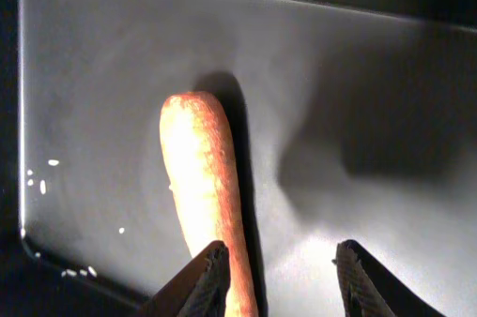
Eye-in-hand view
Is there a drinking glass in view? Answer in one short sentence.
No, there is no drinking glass in view.

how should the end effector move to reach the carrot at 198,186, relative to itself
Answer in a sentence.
The three-part move needed to put the fingertips on the carrot at 198,186 is 0.029 meters left, 0.011 meters up and 0.023 meters forward.

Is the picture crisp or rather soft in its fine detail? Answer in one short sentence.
The picture is rather soft, with little fine detail.

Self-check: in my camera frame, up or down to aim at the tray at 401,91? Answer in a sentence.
To point straight at the tray at 401,91, the robot's hand shifts in its camera picture up.

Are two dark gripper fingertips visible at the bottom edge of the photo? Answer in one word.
Yes

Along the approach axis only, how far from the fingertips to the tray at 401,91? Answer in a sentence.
Ignoring sideways offset, the tray at 401,91 is ahead of the fingertips along the gripper's axis by 0.037 meters.

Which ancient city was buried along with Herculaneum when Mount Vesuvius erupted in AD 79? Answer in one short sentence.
The city of Pompeii was buried in that eruption.

